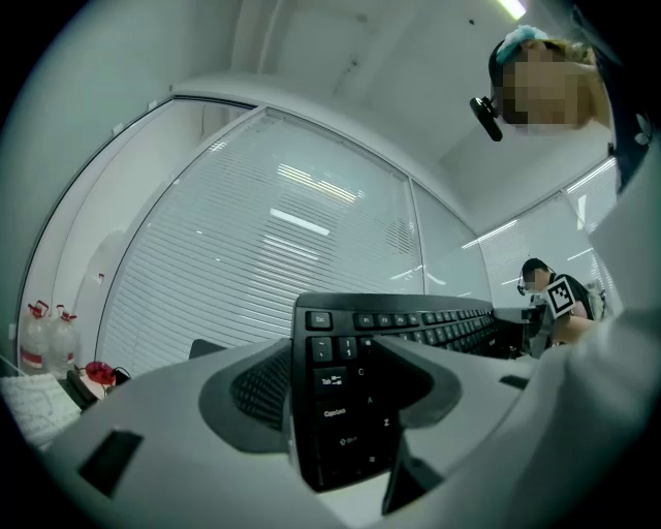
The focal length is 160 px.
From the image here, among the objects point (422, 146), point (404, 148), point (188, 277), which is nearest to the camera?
point (188, 277)

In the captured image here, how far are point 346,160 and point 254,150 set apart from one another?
1.764 feet

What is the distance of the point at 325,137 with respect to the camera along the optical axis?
88.4 centimetres

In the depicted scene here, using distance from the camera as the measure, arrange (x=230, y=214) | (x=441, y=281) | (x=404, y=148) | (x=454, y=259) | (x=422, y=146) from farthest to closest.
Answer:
(x=422, y=146), (x=404, y=148), (x=454, y=259), (x=441, y=281), (x=230, y=214)

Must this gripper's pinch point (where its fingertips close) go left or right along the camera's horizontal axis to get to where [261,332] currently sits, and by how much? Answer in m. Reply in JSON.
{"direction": "left", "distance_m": 0.205}

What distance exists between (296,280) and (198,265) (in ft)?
1.014

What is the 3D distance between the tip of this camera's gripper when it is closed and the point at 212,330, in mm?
426

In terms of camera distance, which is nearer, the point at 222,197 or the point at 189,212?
the point at 189,212

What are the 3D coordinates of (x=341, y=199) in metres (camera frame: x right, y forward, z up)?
(0.046, 0.708, 0.309)

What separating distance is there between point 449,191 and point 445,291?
4.535 ft

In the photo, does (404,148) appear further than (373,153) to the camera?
Yes

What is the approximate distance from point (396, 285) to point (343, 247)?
11.46 inches

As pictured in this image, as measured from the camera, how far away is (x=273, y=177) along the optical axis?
23.45 inches

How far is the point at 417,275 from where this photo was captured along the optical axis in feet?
2.434

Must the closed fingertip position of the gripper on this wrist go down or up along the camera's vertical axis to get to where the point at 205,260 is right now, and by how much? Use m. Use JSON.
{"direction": "up", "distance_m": 0.065}

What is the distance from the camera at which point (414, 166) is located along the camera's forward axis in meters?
1.242

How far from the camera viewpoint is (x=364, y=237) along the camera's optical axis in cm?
67.8

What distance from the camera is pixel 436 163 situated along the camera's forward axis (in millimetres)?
1678

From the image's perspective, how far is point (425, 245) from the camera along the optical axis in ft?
2.798

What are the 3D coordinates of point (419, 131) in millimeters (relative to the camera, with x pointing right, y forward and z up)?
(1163, 1518, 1759)

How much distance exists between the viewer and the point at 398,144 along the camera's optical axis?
4.311 ft

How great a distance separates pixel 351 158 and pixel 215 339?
1144 mm

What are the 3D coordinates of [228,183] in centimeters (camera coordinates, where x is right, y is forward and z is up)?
(-40.2, 50.3, 31.8)

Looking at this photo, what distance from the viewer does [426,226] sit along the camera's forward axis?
93.3 centimetres

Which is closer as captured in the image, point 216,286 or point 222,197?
point 216,286

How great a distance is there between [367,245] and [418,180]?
3.233ft

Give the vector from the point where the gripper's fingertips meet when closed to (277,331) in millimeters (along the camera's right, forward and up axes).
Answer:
(-165, 306, -139)
